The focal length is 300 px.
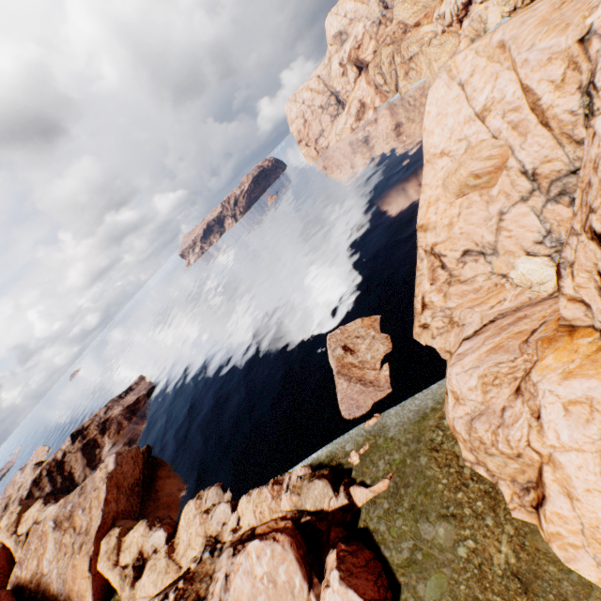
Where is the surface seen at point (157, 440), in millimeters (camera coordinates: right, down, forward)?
(-30157, 29564, 63281)

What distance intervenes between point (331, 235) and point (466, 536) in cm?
6098

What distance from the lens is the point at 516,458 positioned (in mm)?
16219

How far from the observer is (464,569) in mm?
16172

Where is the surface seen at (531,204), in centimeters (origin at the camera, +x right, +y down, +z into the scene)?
(1695, -705, 2200)

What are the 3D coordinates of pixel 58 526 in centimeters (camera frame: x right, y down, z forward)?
(-4006, 3741, 4978)

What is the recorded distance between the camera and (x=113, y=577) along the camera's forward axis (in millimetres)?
36375

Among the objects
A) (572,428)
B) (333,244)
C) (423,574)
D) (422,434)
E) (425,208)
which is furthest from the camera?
(333,244)

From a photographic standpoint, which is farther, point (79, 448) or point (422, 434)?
point (79, 448)

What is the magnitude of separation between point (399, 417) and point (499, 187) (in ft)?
70.6

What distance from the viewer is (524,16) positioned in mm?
18266

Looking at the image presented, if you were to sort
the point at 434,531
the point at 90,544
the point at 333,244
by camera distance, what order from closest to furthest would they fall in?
the point at 434,531
the point at 90,544
the point at 333,244

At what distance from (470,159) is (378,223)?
1371 inches

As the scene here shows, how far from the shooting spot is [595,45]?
14.2 m

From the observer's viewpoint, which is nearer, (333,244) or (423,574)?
(423,574)

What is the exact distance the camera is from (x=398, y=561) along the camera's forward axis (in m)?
18.7

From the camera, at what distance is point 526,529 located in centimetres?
1570

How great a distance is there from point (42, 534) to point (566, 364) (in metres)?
79.2

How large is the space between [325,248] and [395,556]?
56.8 metres

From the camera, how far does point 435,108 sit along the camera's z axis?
2634 cm

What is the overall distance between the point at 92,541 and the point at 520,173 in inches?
2571

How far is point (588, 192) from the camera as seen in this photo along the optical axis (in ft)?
39.7

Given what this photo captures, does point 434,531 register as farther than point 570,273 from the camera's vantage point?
Yes
